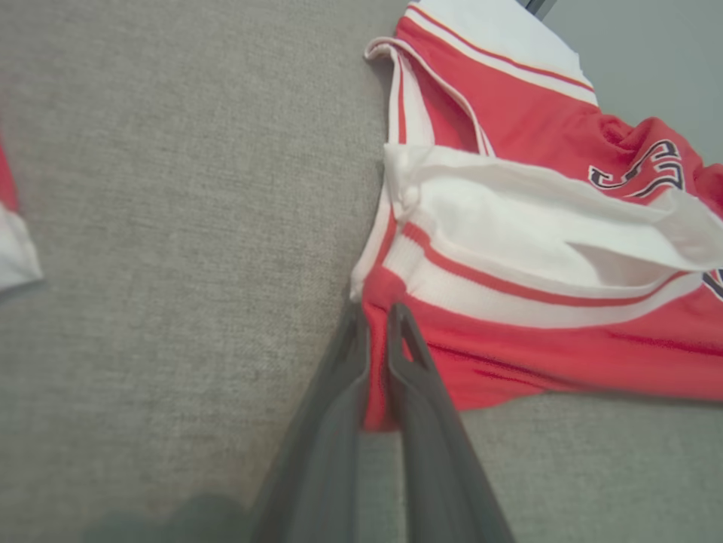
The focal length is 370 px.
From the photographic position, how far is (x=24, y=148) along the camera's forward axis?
0.344ft

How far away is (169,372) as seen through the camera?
3.56 inches

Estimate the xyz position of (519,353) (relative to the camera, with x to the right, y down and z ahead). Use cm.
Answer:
(5.3, 2.8, 12.0)

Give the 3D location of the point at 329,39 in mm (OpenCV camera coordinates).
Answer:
(-16, -121, 197)

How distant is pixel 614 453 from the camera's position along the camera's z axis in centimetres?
12.9

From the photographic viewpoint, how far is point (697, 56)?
0.626 m

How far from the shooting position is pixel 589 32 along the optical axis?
0.608m

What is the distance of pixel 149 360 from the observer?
90mm

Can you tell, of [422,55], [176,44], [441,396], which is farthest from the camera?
[422,55]

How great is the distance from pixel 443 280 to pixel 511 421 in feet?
0.181

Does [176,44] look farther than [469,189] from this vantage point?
Yes

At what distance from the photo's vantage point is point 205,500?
0.081m

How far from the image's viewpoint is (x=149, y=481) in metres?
0.079

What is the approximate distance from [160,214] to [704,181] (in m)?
0.359

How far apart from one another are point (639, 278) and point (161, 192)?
6.48 inches

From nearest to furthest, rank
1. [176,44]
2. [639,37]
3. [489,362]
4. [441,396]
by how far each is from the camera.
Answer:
1. [441,396]
2. [489,362]
3. [176,44]
4. [639,37]

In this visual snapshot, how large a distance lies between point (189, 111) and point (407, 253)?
9.1 centimetres

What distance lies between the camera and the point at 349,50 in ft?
0.649

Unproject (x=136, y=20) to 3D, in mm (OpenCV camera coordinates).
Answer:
(-87, -97, 148)

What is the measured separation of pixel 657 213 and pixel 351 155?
0.122 m

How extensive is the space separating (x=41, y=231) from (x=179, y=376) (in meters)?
0.051

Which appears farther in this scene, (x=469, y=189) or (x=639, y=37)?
(x=639, y=37)

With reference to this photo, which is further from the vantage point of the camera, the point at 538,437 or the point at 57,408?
the point at 538,437
